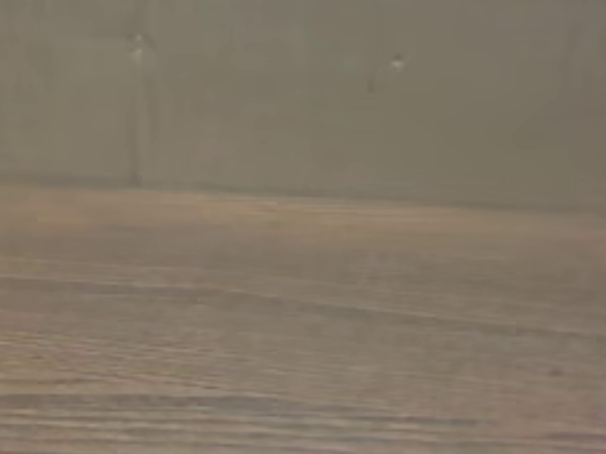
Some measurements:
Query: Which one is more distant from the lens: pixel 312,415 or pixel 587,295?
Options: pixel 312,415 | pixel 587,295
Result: pixel 587,295
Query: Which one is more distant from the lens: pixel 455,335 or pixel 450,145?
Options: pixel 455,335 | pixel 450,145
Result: pixel 450,145
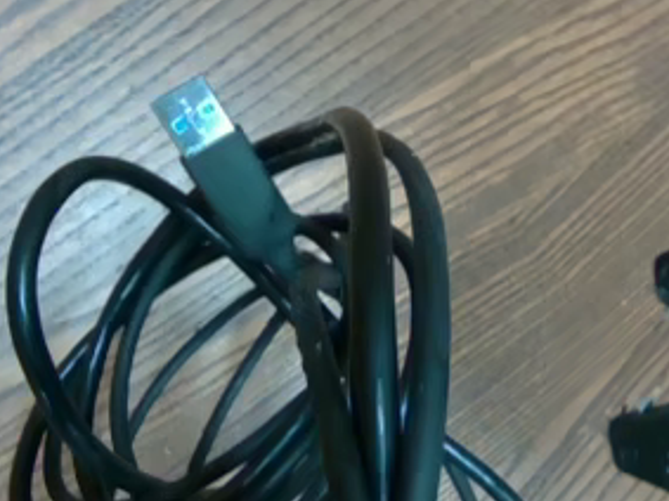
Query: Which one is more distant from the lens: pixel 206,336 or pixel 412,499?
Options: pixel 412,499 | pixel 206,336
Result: pixel 206,336
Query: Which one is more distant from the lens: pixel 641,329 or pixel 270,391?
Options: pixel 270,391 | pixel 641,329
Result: pixel 641,329
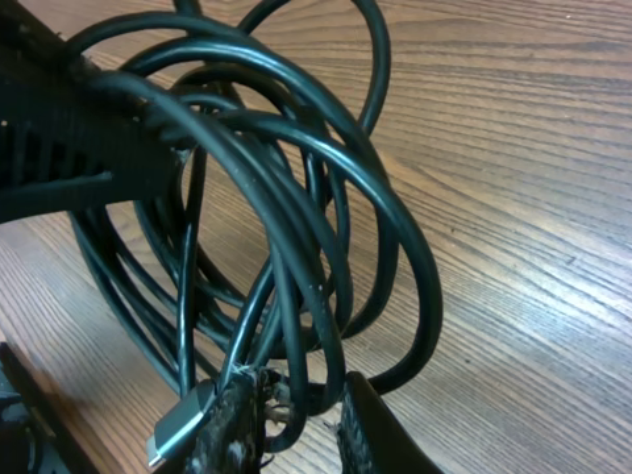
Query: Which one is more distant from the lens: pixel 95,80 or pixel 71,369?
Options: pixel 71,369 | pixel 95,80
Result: pixel 71,369
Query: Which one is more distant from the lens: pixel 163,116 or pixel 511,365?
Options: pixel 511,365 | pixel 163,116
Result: pixel 511,365
